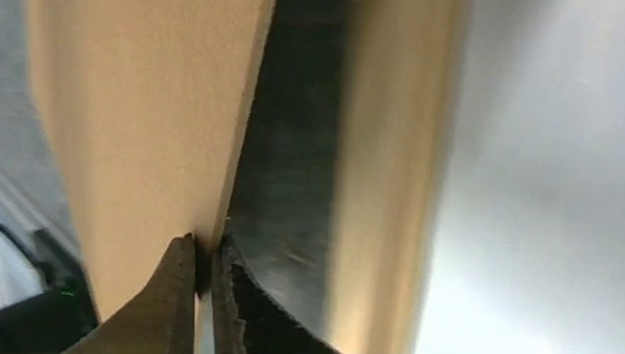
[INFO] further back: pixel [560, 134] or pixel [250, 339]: pixel [560, 134]
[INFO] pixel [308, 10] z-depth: 19.7cm
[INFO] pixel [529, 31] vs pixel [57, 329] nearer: pixel [529, 31]
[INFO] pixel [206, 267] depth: 12.6cm
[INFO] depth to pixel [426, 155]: 17.3cm
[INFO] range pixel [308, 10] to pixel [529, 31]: 7.3cm
